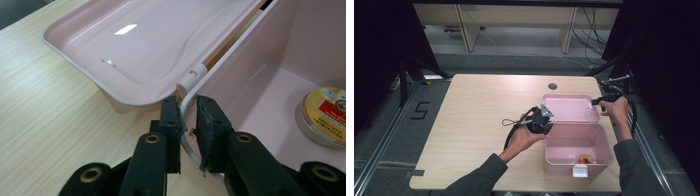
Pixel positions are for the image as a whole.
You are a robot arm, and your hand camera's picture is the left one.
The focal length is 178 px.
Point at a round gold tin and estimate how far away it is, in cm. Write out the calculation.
Position in the image: (326, 114)
Edge pixels: (320, 87), (320, 144)
Size in the image = 144 - 87 = 57 px
True size ≈ 7.4 cm
Distance = focal length × true size / size in the image = 178 × 7.4 / 57 = 23.1 cm
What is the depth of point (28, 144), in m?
0.223
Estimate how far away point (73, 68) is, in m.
0.281
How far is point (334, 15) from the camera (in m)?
0.182
